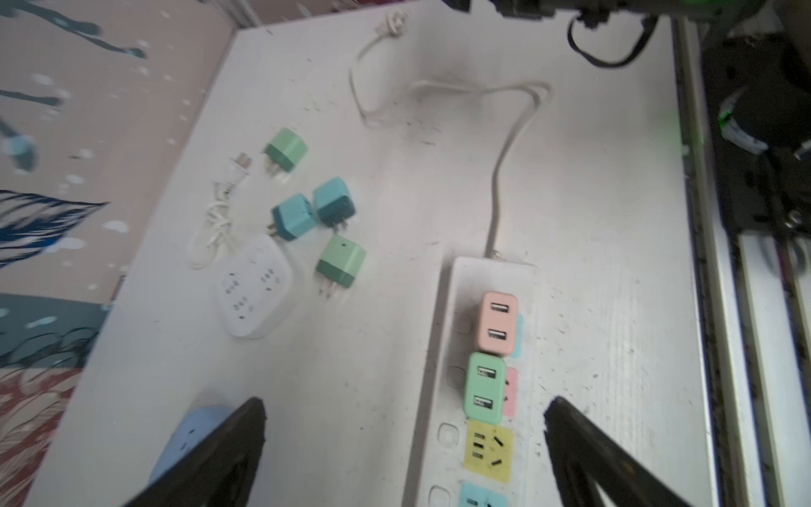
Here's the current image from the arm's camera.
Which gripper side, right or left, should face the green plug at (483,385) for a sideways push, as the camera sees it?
Right.
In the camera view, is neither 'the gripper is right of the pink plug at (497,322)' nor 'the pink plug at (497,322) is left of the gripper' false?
No.
